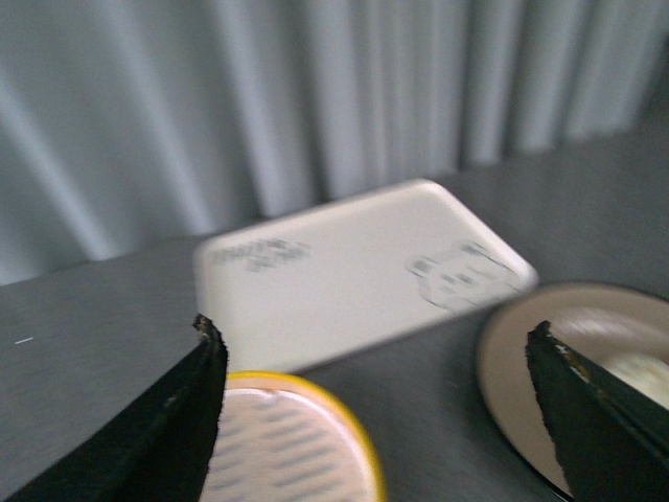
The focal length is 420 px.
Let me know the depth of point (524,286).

about 18.4 in

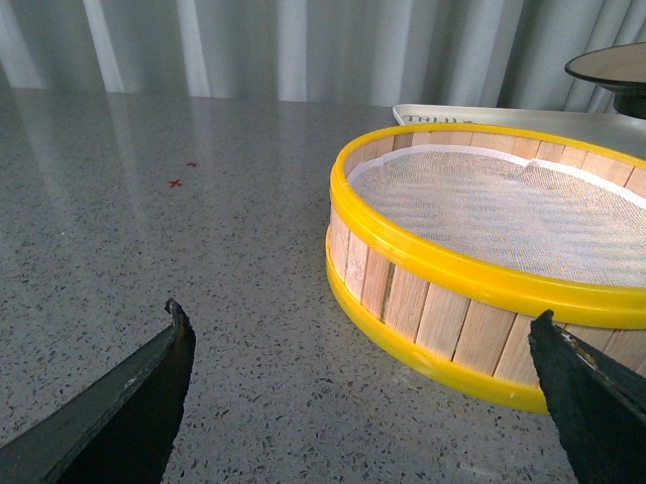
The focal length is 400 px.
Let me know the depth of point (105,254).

about 10.6 in

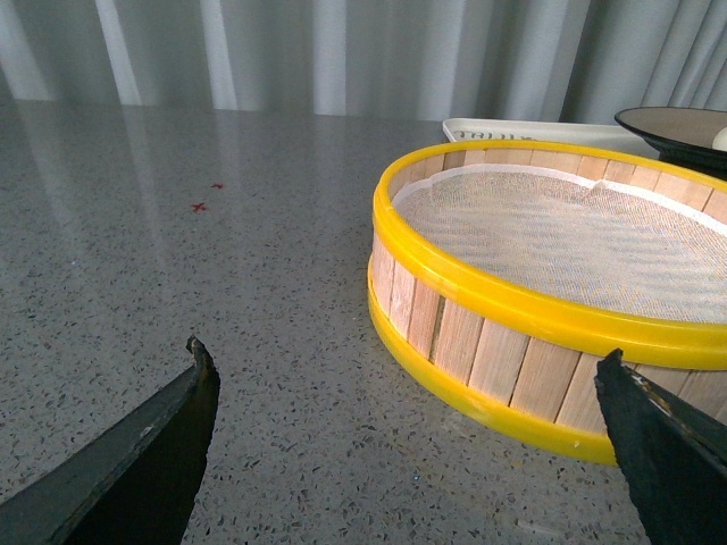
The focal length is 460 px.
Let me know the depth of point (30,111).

about 25.3 in

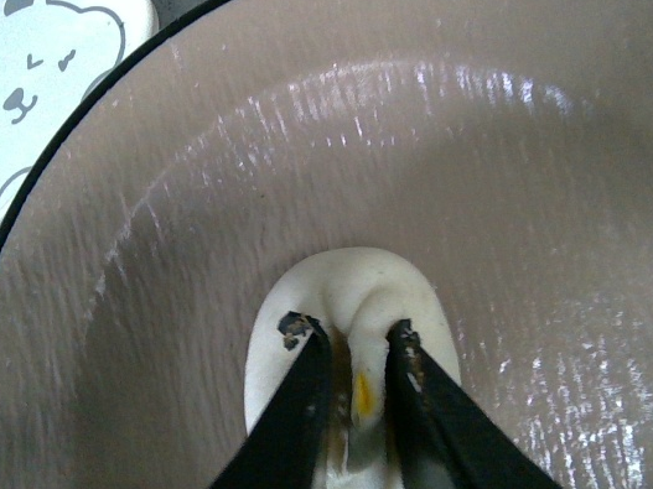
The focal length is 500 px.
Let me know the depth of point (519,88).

about 5.0 in

